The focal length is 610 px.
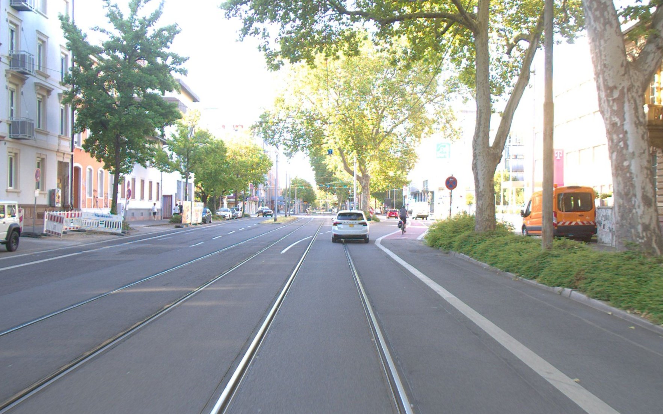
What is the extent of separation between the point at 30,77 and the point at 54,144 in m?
4.54

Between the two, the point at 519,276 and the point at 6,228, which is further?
the point at 6,228

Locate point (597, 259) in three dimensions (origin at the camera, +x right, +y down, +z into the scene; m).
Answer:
(4.93, 0.92, 11.19)

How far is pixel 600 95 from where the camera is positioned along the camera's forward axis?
11.3 meters

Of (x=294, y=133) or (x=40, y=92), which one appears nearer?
(x=40, y=92)

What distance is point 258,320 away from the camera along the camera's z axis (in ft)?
27.0

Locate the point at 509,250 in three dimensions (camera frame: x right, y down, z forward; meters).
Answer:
(4.73, 1.09, 16.08)

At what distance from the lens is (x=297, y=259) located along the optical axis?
706 inches

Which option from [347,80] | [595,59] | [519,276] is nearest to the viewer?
[595,59]

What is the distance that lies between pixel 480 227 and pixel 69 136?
98.8 feet

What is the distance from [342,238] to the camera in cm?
3018

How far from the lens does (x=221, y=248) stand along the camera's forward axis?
73.8 ft

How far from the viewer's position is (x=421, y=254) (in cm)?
2098

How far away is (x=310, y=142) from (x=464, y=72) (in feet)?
143

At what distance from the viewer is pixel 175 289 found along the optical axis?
11.2 m

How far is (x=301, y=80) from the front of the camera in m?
59.3

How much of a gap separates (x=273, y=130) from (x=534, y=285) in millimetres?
56082

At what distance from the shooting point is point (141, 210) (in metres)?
56.9

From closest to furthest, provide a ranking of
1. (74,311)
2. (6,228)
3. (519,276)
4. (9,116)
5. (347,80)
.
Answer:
(74,311) → (519,276) → (6,228) → (9,116) → (347,80)

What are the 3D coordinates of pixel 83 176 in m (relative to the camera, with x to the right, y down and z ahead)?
(-17.32, -2.01, 42.74)

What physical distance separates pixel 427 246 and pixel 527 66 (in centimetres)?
787

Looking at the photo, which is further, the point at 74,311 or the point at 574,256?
the point at 574,256

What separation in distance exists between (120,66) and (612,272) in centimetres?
3191
